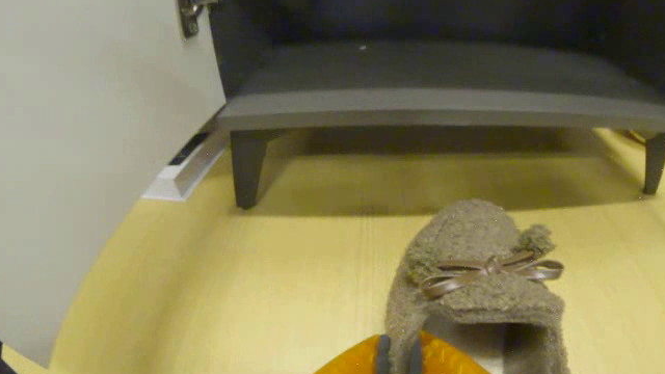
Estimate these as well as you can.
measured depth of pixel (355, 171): 16 inches
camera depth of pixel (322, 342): 9 inches
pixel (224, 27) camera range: 10 inches
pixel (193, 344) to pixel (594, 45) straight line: 27 inches
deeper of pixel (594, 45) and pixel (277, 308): pixel (594, 45)
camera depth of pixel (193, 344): 10 inches
